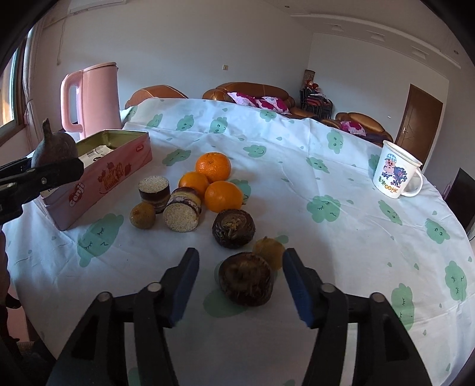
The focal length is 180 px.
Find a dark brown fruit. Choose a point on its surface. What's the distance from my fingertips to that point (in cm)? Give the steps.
Where the fingertips would meet: pixel (241, 254), depth ≈ 12.9 cm
Dark brown fruit: pixel (233, 225), depth ≈ 15.1 cm
Forward = object depth - fingertip depth = 15.1 - 12.9 = 2.2 cm
Right of the fingertips ≈ -0.6 cm
Down from the fingertips ≈ -1.9 cm
Straight-line distance = √(forward² + right² + down²) = √(2.2² + (-0.6)² + (-1.9)²) = 3.0 cm
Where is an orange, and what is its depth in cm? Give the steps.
Location: (223, 194)
Edge pixels: (204, 199), (242, 192)
Size in pixels = √((242 - 204)² + (199 - 192)²) = 39 px
Real size ≈ 3.9 cm
Distance from the camera = focal length · real size / size in pixels = 180 · 3.9 / 39 = 18.0 cm
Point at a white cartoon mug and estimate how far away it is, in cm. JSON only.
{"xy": [391, 169], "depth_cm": 25.8}
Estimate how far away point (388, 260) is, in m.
0.157
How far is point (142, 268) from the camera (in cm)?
12.9
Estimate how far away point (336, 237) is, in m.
0.181
